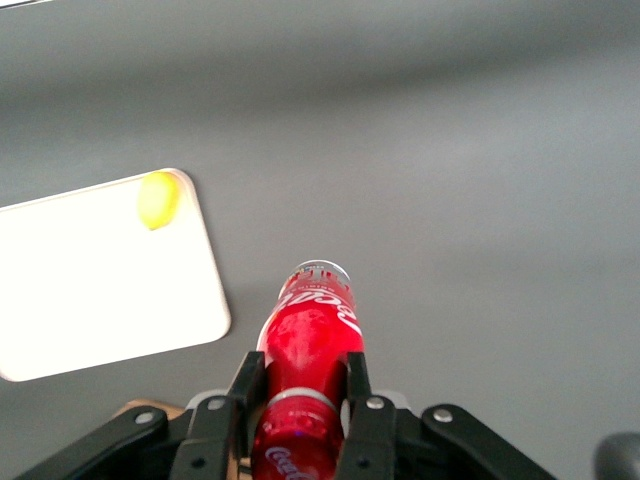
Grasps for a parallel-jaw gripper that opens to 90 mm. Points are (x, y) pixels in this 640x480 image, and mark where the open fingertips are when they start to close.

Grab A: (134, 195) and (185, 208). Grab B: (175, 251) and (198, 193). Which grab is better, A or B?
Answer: A

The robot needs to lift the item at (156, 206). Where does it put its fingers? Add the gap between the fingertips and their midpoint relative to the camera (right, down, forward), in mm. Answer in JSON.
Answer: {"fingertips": [[153, 231], [166, 168]], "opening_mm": 90, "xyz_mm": [-229, -56, 535]}

